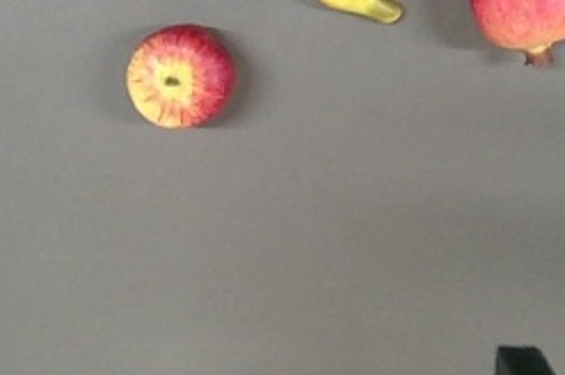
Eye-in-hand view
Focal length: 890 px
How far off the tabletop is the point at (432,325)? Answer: Its height is 0.0 cm.
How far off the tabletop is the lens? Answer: It's 63.7 cm up.
